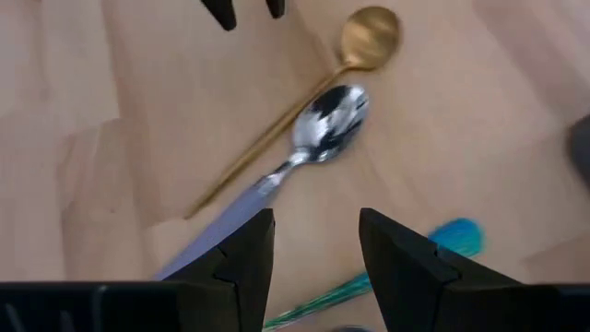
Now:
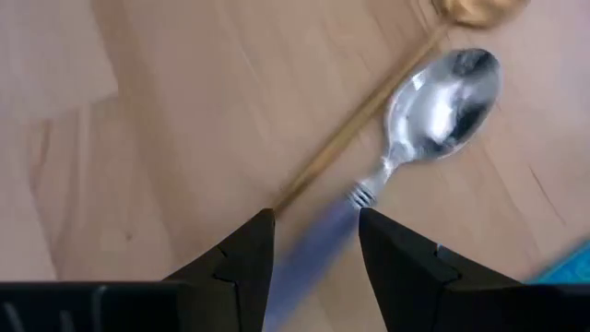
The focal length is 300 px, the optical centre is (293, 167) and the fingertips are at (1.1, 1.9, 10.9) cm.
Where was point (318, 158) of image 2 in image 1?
[242, 159]
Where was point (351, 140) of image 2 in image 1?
[266, 147]
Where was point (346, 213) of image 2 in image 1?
[257, 198]
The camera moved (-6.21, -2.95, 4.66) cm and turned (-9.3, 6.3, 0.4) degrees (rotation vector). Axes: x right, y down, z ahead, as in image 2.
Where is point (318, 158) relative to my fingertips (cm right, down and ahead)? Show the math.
Match in image 1: (242, 159)
Lens distortion: small
Corrected for the turn = (242, 159) rotated by (9.3, -6.3, -0.4) degrees = (206, 109)
Parallax in x = 206 − 318 = -112 px
Pixels from centre = 206 − 293 = -87 px
Depth = (focal length × move right − pixels from centre × move ahead) / parallax = (300 × (-6.21) − (-87) × 4.66) / (-112) = (-1863 − (-405.42)) / (-112) = -1457.58 / (-112) = 13.0 cm
Right of the camera = (x − centre x) × depth / focal length = (318 − 293) × 13.0 / 300 = 1.1 cm
Down from the camera = (y − centre y) × depth / focal length = (158 − 167) × 13.0 / 300 = -0.4 cm
From the fingertips = (right, down, depth) − fingertips = (1.1, -0.4, 13.0) − (1.1, 1.9, 10.9) = (0.0, -2.3, 2.1) cm
Between the fingers? no
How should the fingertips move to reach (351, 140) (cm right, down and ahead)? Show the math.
Match in image 1: (266, 147)
Lens distortion: small
Corrected for the turn = (266, 147) rotated by (9.3, -6.3, -0.4) degrees = (231, 97)
Parallax in x = 231 − 351 = -120 px
Pixels from centre = 231 − 293 = -62 px
Depth = (focal length × move right − pixels from centre × move ahead) / parallax = (300 × (-6.21) − (-62) × 4.66) / (-120) = (-1863 − (-288.92)) / (-120) = -1574.08 / (-120) = 13.1 cm
Right of the camera = (x − centre x) × depth / focal length = (351 − 293) × 13.1 / 300 = 2.5 cm
Down from the camera = (y − centre y) × depth / focal length = (140 − 167) × 13.1 / 300 = -1.2 cm
From the fingertips = (right, down, depth) − fingertips = (2.5, -1.2, 13.1) − (1.1, 1.9, 10.9) = (1.4, -3.1, 2.2) cm
Between the fingers? no
